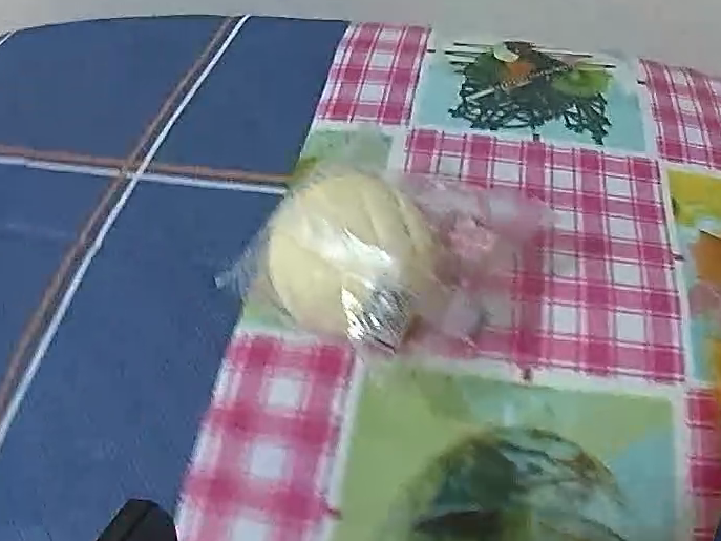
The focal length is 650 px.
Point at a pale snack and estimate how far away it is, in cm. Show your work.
Pixel: (347, 249)
Opposite edges: (308, 329), (394, 186)
Apparent size = sqrt((394 - 308)**2 + (329 - 186)**2) = 167 px
Actual size ~ 5.4 cm
Depth = focal length * actual size / apparent size = 650 * 5.4 / 167 = 21.0 cm
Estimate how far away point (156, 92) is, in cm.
31.6
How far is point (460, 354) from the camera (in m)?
0.230
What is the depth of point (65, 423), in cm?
20.5
